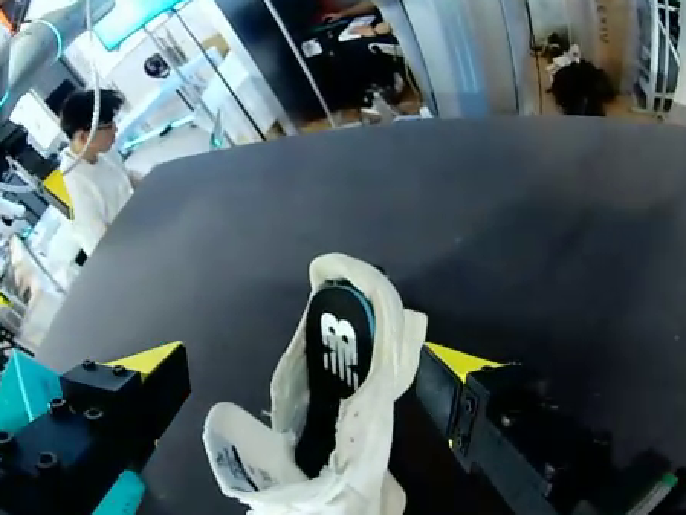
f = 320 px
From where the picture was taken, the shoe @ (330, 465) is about 16.3 cm away.
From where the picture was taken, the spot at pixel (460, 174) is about 38.6 cm away.
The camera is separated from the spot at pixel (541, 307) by 26.1 cm.
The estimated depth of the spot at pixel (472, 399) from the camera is 7.2 cm.
